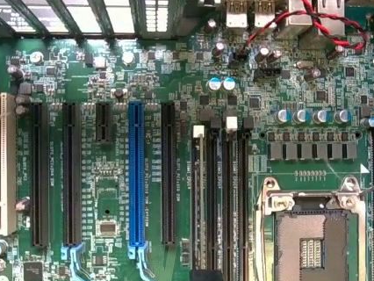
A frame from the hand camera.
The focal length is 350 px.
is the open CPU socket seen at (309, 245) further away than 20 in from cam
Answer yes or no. no
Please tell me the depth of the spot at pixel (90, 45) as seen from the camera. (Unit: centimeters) 22.6 cm
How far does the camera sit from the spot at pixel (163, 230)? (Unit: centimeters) 21.7 cm
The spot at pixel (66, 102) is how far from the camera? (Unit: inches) 8.4 in
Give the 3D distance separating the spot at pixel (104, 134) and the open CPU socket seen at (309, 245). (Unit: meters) 0.155 m
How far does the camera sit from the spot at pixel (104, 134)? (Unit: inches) 8.5 in
